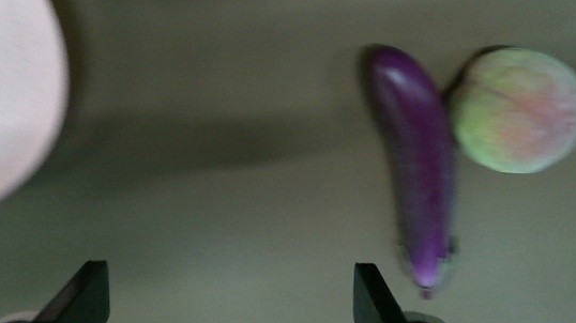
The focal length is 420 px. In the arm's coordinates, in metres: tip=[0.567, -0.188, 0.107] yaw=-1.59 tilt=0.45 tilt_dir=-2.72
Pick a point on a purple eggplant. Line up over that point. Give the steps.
Purple eggplant: at (409, 109)
Where the gripper would land: (206, 133)
Offset right in the picture ≈ 0.119 m
Offset up in the picture ≈ 0.017 m
Picture right, in the arm's axes = (cos(yaw), sin(yaw)) = (cos(-1.59), sin(-1.59)) = (-0.019, -1.000)
Picture up, in the arm's axes = (-sin(yaw), cos(yaw)) = (1.000, -0.019)
Move = offset right × picture right + offset up × picture up = 0.119 × (-0.019, -1.000) + 0.017 × (1.000, -0.019) = (0.015, -0.119) m
New position = tip + move = (0.567, -0.188) + (0.015, -0.119) = (0.582, -0.307) m
Distance to move = √(0.015² + (-0.119)²) = 0.120 m
Lined up already (within 0.02 m)? 0.120 ≥ 0.02, so no
